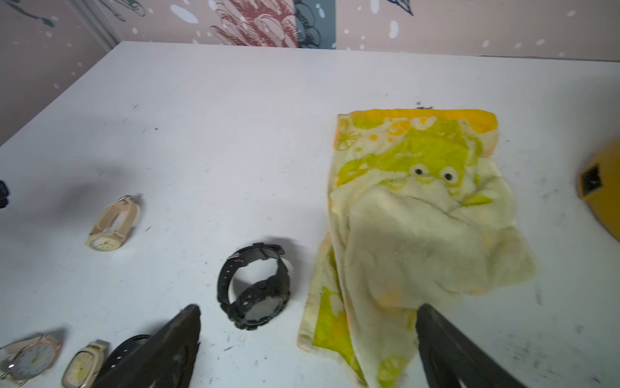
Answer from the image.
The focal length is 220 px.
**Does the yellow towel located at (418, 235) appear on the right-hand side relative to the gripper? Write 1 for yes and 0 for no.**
1

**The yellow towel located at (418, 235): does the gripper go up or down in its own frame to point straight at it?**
down

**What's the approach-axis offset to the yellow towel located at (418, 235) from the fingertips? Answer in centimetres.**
12.9 centimetres

